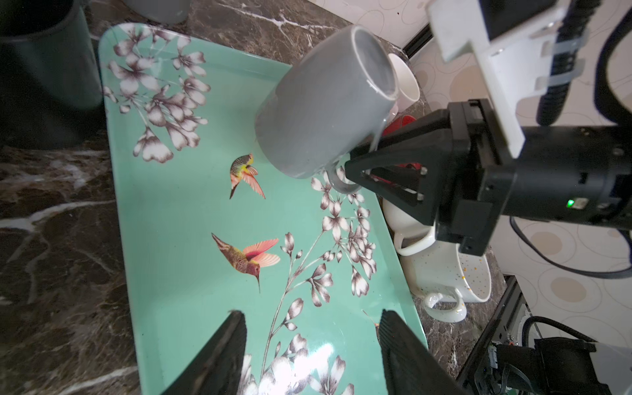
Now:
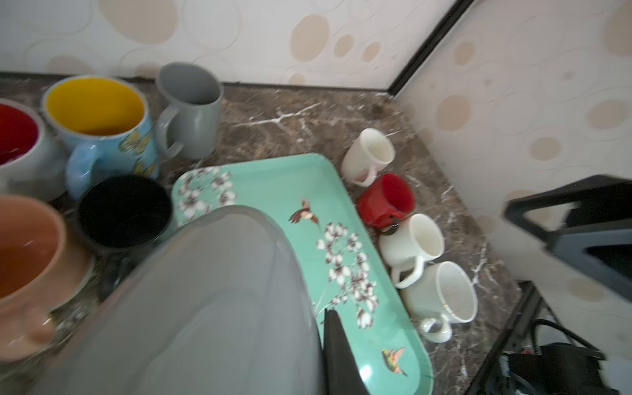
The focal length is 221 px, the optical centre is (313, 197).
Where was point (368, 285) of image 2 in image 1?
[367, 247]
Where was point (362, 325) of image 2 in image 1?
[357, 291]
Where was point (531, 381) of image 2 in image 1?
[527, 374]
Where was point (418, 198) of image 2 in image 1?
hidden
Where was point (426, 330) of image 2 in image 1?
[431, 306]
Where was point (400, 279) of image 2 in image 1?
[402, 246]
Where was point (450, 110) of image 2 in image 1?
[467, 83]
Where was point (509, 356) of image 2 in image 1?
[497, 347]
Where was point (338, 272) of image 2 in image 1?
[334, 222]
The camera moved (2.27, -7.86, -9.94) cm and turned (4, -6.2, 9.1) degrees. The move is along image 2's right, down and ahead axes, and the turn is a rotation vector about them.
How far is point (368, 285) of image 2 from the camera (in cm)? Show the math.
Same point in image 1: (367, 247)
Lens distortion: small
Corrected for the turn = (367, 247) rotated by (-4, 6.2, -9.1) degrees = (403, 254)
Parallax in x = 403 - 368 = 35 px
Pixels from centre = 403 - 313 = 90 px
Depth = (focal length × move right - pixels from centre × move ahead) / parallax = (221 × 2.27 - 90 × (-9.94)) / 35 = (501.67 - (-894.6)) / 35 = 1396.27 / 35 = 39.9 cm
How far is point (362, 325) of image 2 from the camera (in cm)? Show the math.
Same point in image 1: (357, 291)
Lens distortion: small, but non-square pixels can throw off triangulation
Depth by eye ≈ 36.9 cm
